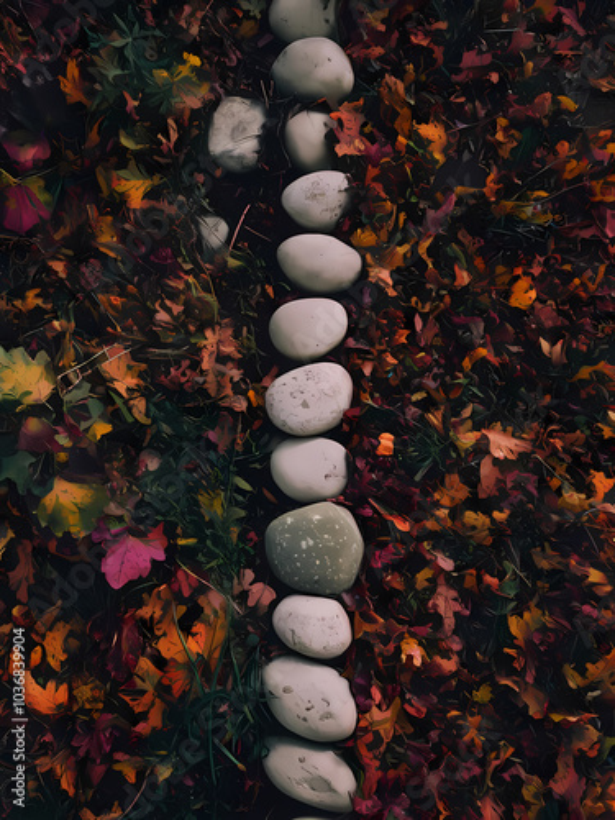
the surface at <25, 71> depth ... 0.971 meters.
line length the orange leaf near <505, 445> to the oval stone near <315, 548> ... 0.241 meters.
distance camera to the orange leaf near <505, 445> ... 0.965 meters.
distance from camera to the oval stone near <315, 548> ... 0.948 meters.
the red leaf near <133, 556> distance from the autumn leaf near <72, 507> ... 0.085 meters.
distance from camera to the autumn leaf near <72, 507> ... 0.938 meters.
the surface at <356, 456> z distance from camera ... 0.985 meters.
